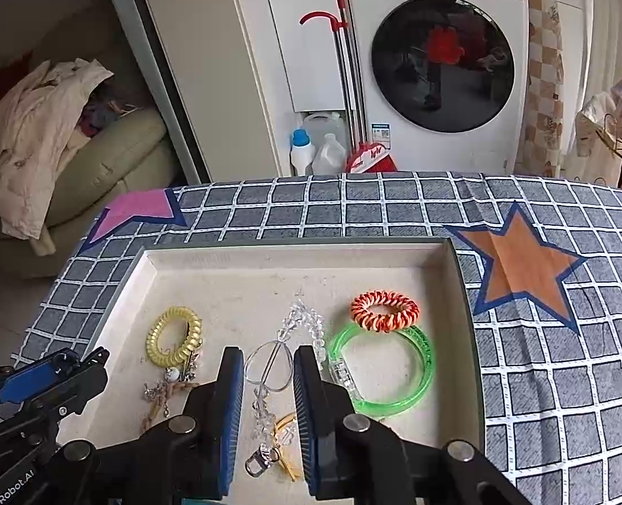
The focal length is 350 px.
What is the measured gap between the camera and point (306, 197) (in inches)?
15.37

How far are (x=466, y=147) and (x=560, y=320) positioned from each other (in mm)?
1087

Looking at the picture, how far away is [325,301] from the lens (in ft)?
0.93

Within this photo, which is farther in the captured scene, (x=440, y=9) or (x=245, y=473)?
(x=440, y=9)

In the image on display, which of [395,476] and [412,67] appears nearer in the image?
[395,476]

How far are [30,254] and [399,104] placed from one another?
1410 millimetres

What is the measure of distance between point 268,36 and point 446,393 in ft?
3.71

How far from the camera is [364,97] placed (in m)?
1.11

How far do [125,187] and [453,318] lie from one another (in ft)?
2.99

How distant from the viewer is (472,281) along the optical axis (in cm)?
27.8

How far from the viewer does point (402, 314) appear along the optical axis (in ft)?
0.75

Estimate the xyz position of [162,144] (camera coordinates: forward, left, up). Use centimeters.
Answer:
(106.8, 49.6, 37.6)

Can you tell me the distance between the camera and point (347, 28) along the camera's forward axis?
0.82 m

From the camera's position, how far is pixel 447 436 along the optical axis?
0.19m

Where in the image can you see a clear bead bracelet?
[303,325]

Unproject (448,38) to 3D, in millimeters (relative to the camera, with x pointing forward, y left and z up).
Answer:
(894, -462, 681)

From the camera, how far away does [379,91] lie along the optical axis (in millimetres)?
1085

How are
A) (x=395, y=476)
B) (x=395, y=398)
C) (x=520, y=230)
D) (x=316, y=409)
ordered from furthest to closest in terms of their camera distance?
1. (x=520, y=230)
2. (x=395, y=398)
3. (x=316, y=409)
4. (x=395, y=476)
